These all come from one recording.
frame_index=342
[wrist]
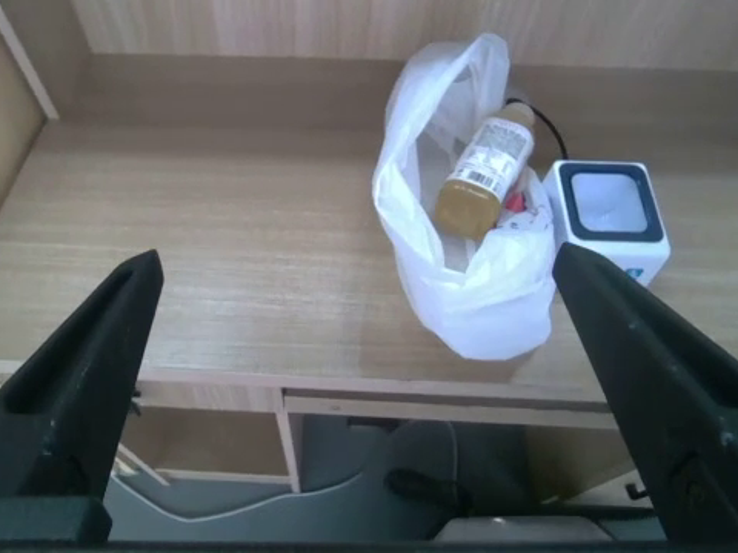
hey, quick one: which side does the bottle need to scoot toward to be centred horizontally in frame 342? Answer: left
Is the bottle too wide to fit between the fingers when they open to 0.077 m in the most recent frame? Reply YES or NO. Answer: NO.
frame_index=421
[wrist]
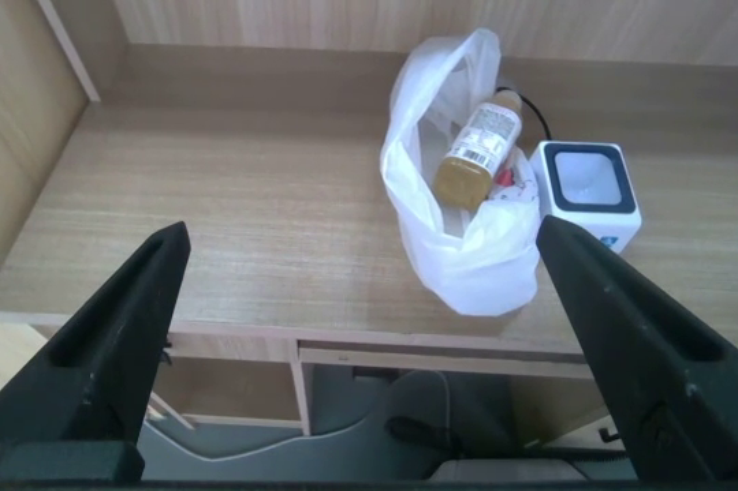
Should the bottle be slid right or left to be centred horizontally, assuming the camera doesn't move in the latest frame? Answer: left
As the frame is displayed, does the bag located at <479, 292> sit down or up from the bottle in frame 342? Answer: down
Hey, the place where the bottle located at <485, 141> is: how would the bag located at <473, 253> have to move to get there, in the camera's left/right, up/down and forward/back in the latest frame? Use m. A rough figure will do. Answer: 0.06 right, 0.11 up and 0.13 forward
